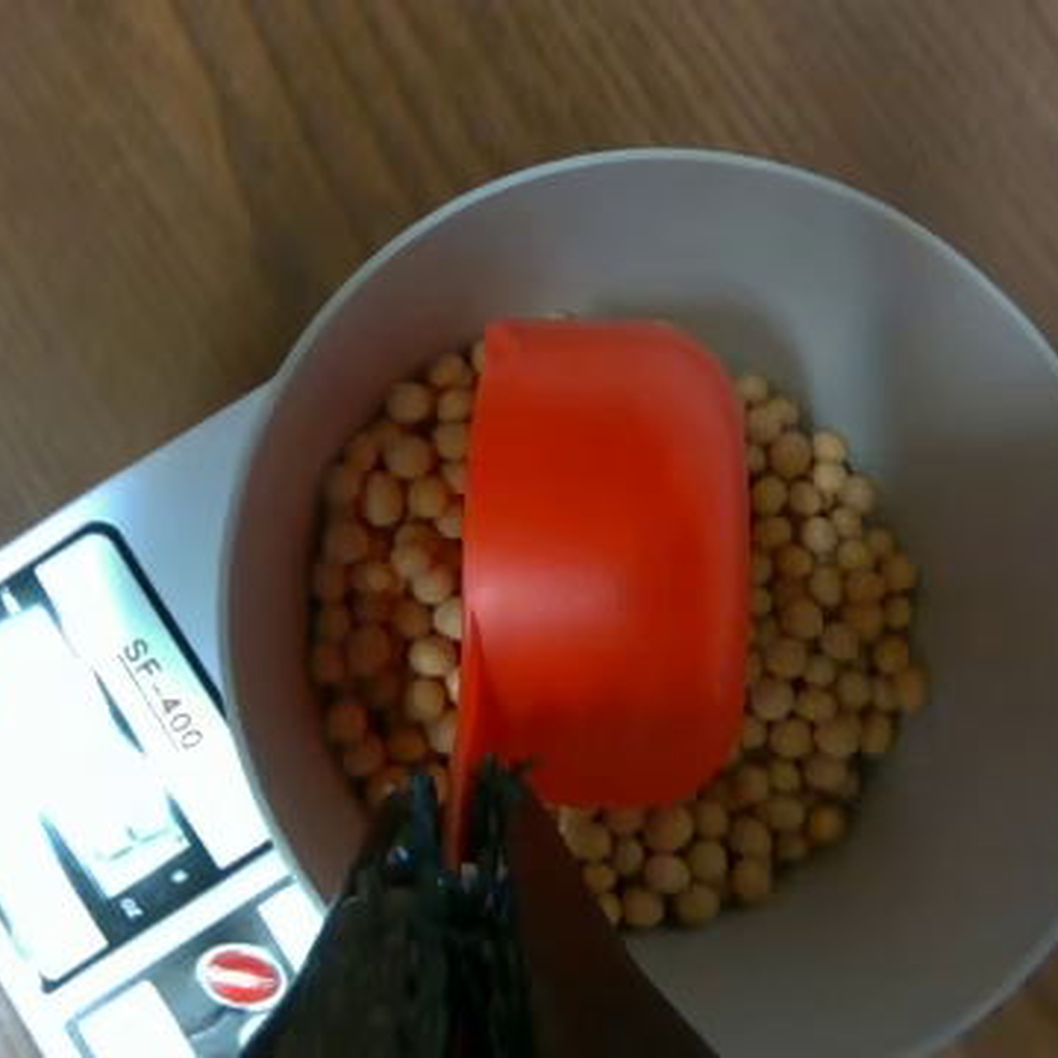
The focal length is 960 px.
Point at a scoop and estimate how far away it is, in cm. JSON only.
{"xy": [609, 509], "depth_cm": 10.2}
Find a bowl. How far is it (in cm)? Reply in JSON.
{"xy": [709, 239], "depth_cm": 13.9}
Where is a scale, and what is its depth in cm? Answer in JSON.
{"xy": [30, 692], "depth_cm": 17.4}
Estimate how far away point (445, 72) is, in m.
0.22
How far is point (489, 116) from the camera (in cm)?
21.6
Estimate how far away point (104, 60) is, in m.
0.21
